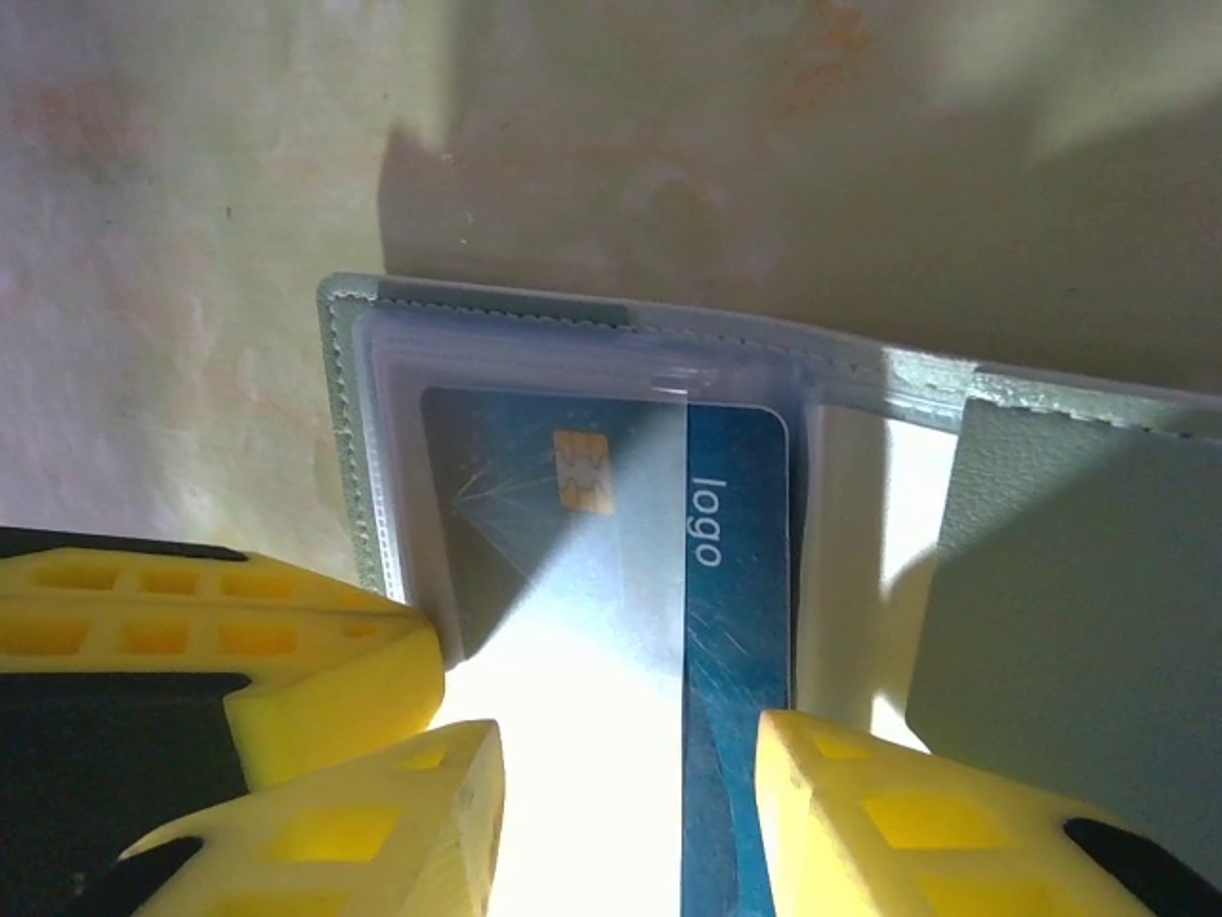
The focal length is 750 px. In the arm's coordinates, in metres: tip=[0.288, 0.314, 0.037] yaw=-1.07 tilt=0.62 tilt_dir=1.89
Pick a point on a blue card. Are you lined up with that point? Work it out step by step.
Blue card: pixel (736, 635)
Going straight down, the gripper lands at: (693, 687)
Error right in the picture ≈ 0.005 m
Error up in the picture ≈ 0.010 m
Picture right, in the arm's axes = (cos(yaw), sin(yaw)) = (cos(-1.07), sin(-1.07)) = (0.480, -0.877)
Picture up, in the arm's axes = (-sin(yaw), cos(yaw)) = (0.877, 0.480)
Move = error right * picture right + error up * picture up = 0.005 * (0.480, -0.877) + 0.010 * (0.877, 0.480) = (0.011, 0.000) m
New position = tip + move = (0.288, 0.314) + (0.011, 0.000) = (0.299, 0.314) m
Length of the move = sqrt(0.011^2 + 0.000^2) = 0.011 m
Lined up (within 0.02 m)? 0.011 < 0.02, so yes
